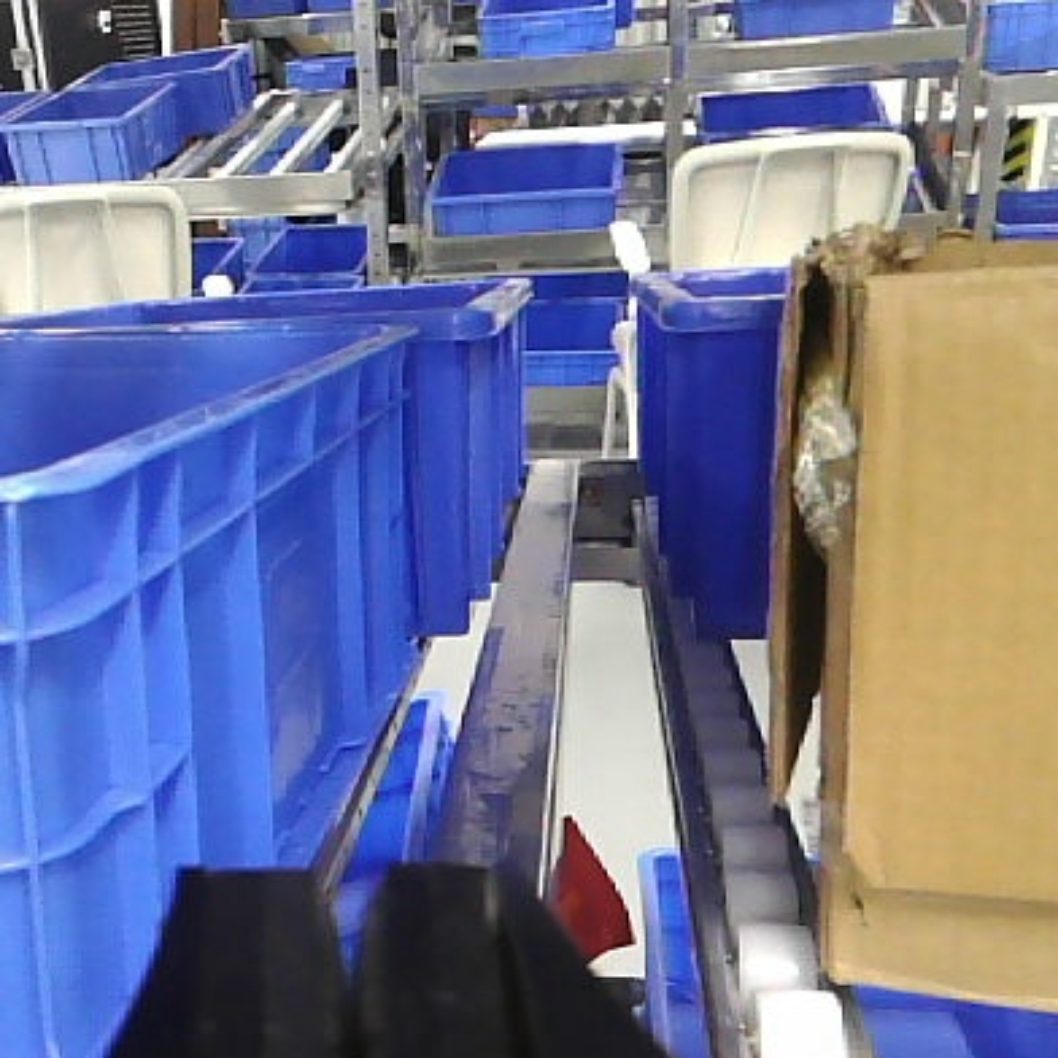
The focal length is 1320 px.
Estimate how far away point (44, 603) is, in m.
0.26
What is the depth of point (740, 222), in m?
2.38
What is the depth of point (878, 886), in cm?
34.7
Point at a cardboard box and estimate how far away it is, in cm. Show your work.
Pixel: (997, 632)
Endpoints: (990, 246), (990, 997)
Size in the image = 997 − 246 = 751 px
Actual size ≈ 19.4 cm
Depth = focal length × actual size / size in the image = 1320 × 19.4 / 751 = 34.1 cm
